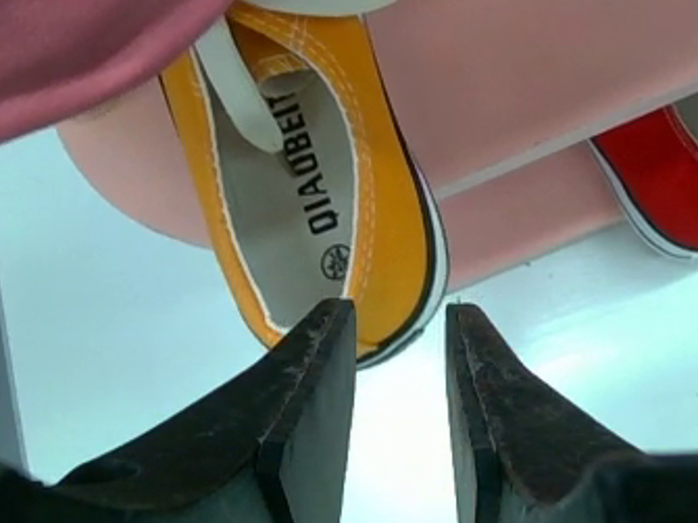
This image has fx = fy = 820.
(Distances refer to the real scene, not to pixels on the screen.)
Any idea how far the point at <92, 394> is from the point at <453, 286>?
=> 23.1 centimetres.
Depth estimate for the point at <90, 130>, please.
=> 30.4 centimetres.
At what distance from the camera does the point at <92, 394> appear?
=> 50.9 centimetres.
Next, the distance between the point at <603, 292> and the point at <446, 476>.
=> 13.0 centimetres.
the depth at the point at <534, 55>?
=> 26.4 centimetres.
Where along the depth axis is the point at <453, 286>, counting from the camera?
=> 43.7 centimetres.
